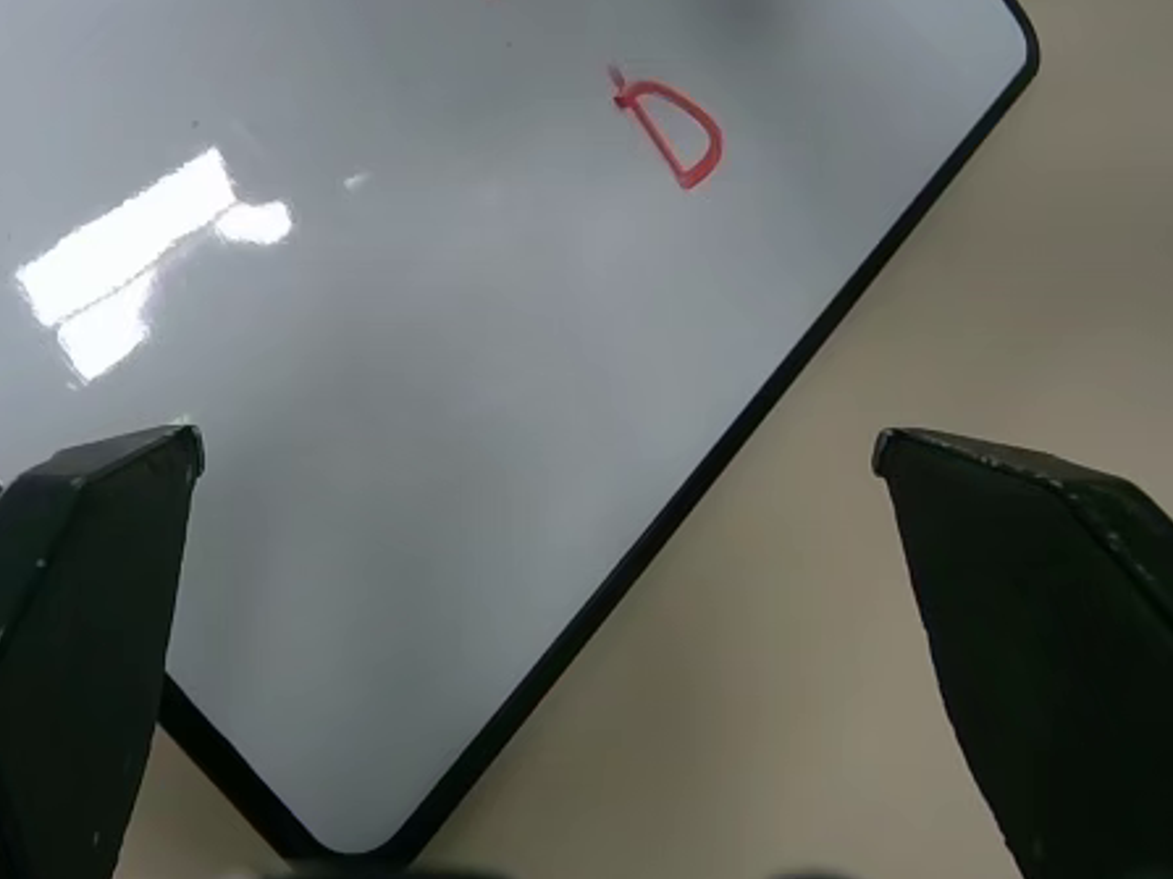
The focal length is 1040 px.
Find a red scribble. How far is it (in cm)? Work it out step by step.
Position in the image: (631, 93)
Endpoints: (640, 81), (712, 171)
Size in the image = sqrt((712 - 640)^2 + (171 - 81)^2) = 115 px
Actual size: about 2.0 cm
Distance from the camera = focal length * actual size / size in the image = 1040 * 2.0 / 115 = 18.1 cm
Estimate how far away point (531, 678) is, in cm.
14.6
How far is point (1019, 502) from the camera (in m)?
0.08
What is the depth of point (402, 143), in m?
0.15
